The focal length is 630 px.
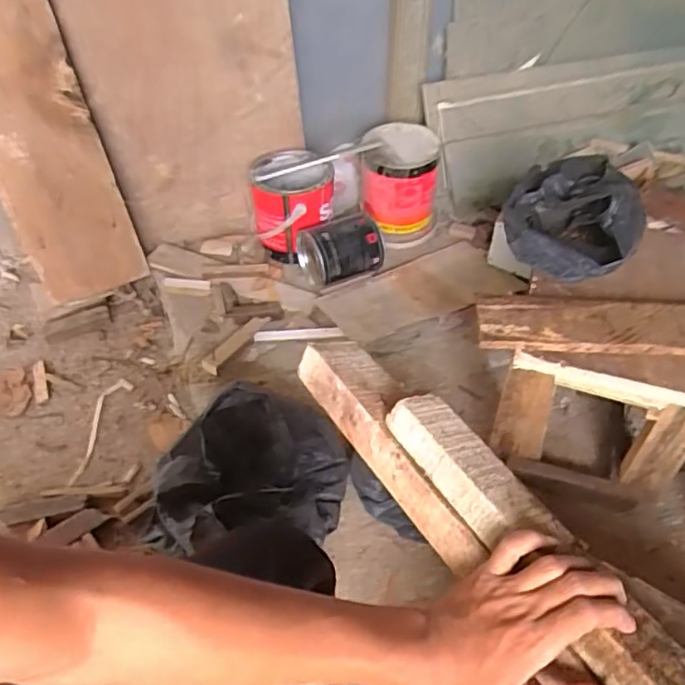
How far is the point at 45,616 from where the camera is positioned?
1.025ft

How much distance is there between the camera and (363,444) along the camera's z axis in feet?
1.93

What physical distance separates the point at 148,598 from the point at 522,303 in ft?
1.84

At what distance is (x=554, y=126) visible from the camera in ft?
4.36

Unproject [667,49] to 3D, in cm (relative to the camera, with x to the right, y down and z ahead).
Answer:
(73.1, -66.0, 140.9)

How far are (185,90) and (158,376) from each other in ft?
1.60

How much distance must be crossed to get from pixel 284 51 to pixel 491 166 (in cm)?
48.6

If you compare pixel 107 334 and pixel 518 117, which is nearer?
pixel 107 334

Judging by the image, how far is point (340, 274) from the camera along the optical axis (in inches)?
43.69

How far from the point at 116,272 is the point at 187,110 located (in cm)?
31.4

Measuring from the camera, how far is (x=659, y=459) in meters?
0.76

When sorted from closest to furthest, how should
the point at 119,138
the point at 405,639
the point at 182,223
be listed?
the point at 405,639 < the point at 119,138 < the point at 182,223

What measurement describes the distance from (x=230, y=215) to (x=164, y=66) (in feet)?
0.97

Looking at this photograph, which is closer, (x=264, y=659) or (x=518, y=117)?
(x=264, y=659)

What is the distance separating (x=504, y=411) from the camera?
0.80 meters

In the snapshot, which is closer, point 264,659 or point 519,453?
point 264,659

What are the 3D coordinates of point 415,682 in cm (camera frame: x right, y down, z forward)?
(5.1, 23.7, 43.6)

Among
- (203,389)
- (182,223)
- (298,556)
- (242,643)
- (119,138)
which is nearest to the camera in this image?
(242,643)

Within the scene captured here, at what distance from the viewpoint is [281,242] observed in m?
1.16

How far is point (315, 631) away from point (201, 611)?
81 millimetres

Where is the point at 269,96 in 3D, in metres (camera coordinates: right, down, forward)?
(-0.134, -0.454, 1.154)

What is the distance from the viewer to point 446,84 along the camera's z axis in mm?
1253

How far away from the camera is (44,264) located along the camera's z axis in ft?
3.67
